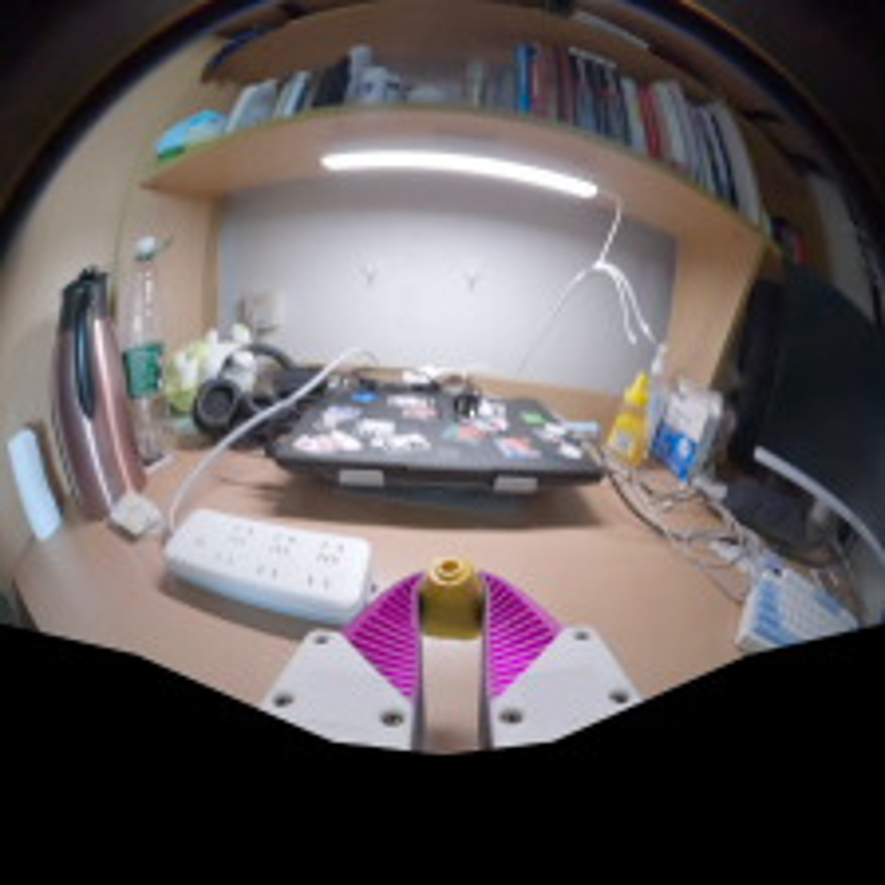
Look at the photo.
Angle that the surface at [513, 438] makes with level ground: 0 degrees
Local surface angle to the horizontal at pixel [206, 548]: 0 degrees
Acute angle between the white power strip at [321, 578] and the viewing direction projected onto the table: 88 degrees
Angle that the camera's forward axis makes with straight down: 65 degrees
